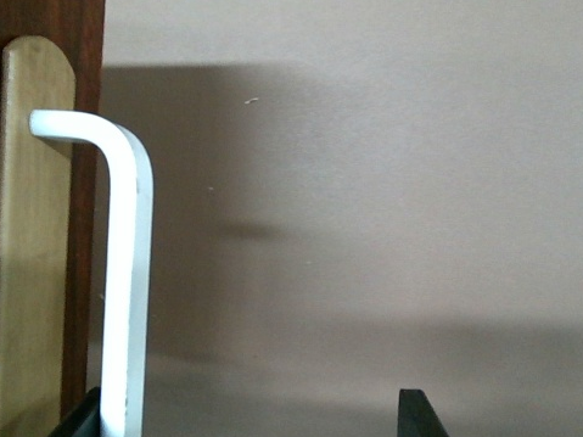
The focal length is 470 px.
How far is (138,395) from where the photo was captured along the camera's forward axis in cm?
12.7

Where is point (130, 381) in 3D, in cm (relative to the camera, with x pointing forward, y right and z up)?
(12.4, -4.3, -4.3)

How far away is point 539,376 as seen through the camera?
0.24 m

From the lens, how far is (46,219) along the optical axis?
0.461ft

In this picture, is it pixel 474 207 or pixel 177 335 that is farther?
pixel 177 335

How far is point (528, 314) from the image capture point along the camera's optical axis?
246 mm

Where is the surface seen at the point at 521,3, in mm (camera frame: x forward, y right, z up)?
(245, 120, 113)

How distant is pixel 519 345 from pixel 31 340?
22.7 cm

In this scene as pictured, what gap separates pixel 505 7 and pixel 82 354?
0.848 ft

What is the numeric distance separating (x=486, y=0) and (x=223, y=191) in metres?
0.18

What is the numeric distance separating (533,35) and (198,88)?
184mm

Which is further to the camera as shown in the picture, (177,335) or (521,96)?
(177,335)

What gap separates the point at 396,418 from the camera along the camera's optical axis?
25.9cm

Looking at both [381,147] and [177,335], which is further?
[177,335]

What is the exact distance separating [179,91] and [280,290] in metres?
0.13

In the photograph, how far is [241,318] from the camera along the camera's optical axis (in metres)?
0.27

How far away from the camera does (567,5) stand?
0.24 m

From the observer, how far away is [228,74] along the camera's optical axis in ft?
0.90

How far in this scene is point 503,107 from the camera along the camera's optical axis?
0.812 ft

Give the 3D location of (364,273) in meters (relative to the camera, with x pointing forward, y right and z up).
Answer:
(0.261, 0.040, -0.030)

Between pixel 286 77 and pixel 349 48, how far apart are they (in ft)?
0.13
